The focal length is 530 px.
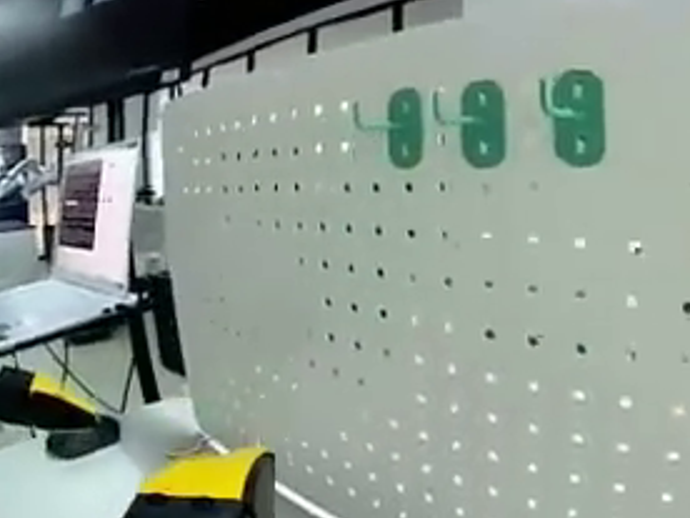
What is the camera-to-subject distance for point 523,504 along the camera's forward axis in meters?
0.28

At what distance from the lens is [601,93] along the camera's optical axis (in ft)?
0.67

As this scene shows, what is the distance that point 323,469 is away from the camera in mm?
412

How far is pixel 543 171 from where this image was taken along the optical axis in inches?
9.19

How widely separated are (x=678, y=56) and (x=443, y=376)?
214mm

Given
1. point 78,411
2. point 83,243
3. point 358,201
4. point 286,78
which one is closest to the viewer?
point 78,411

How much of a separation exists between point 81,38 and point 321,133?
619mm

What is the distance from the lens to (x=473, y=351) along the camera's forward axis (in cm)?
28.2

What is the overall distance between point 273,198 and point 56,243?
0.80 metres

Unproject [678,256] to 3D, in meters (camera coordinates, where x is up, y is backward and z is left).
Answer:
(-0.001, -0.192, -0.140)

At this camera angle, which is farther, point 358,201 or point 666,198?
point 358,201

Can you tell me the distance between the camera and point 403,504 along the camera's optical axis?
0.35 meters

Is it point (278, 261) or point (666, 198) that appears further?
point (278, 261)

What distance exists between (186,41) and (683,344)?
652 mm

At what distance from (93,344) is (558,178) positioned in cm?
348.8

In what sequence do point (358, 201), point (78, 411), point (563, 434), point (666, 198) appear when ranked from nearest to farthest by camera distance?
1. point (666, 198)
2. point (563, 434)
3. point (78, 411)
4. point (358, 201)

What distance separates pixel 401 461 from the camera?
0.34 m

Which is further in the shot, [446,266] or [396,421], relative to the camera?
[396,421]

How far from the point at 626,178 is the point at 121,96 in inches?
28.21

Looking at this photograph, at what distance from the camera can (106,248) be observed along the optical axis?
0.83 m

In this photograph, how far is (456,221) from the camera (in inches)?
10.85

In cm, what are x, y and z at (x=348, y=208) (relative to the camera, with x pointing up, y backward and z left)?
(3.1, -33.4, -0.2)

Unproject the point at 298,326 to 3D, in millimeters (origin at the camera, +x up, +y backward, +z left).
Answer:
(-50, -396, 36)
